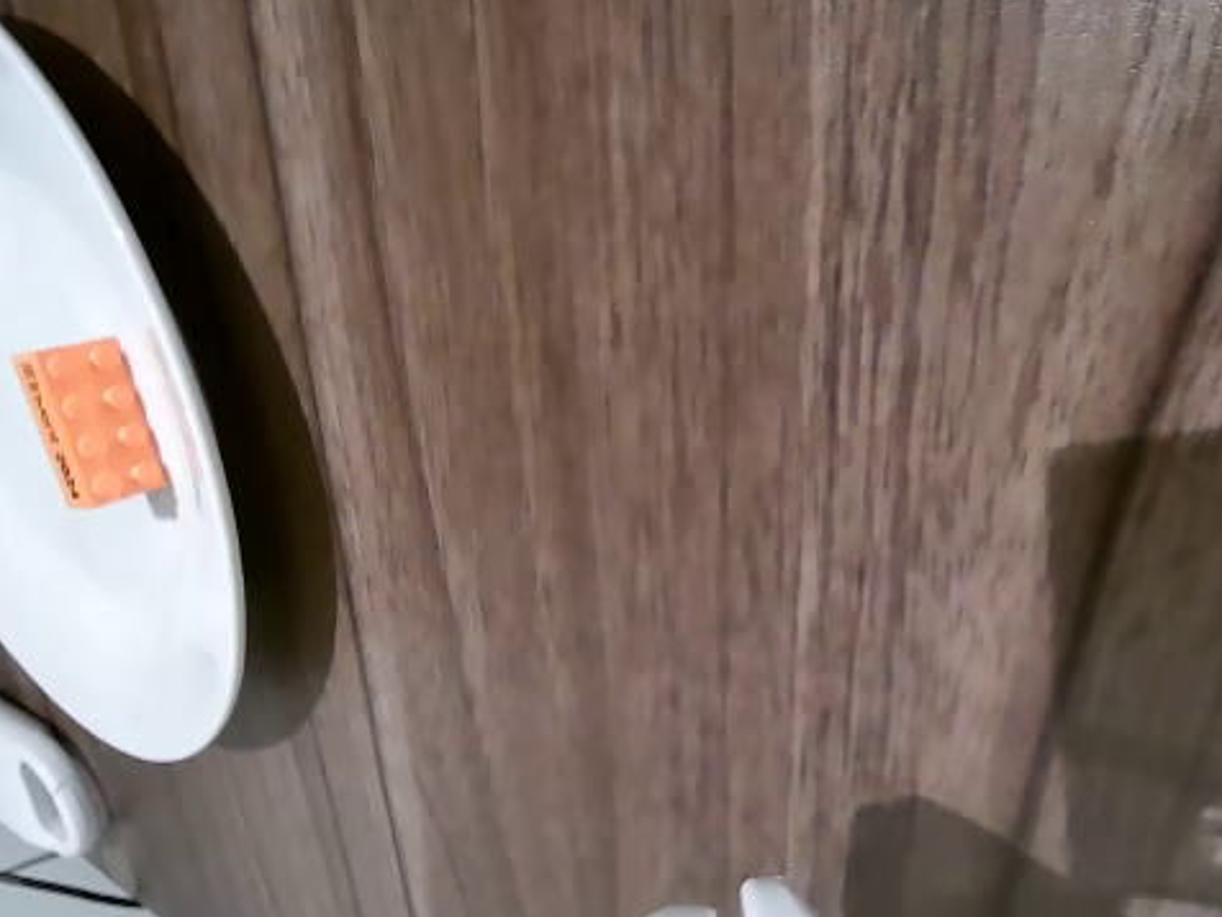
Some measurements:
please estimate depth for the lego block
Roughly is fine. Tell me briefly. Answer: Its depth is about 8 inches.
